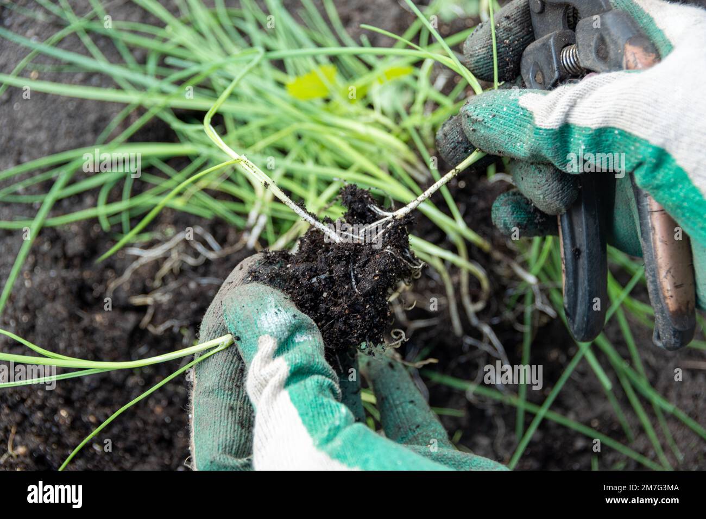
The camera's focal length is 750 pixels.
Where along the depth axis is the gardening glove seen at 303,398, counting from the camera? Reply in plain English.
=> In camera coordinates, the gardening glove seen at 303,398 has a depth of 9.7 inches.
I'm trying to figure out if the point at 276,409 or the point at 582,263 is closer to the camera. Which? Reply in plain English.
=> The nearer to the camera, of the point at 276,409 and the point at 582,263, is the point at 276,409.
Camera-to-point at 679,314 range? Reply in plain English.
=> From where the picture was taken, the point at 679,314 is about 10.5 inches away.
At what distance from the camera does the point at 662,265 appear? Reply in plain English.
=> In this image, the depth of the point at 662,265 is roughly 10.3 inches.
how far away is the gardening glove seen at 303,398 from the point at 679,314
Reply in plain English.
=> From the point at 679,314 to the gardening glove seen at 303,398 it is 5.4 inches.
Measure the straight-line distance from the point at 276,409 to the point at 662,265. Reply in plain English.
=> A straight line from the point at 276,409 to the point at 662,265 would be 5.6 inches long.
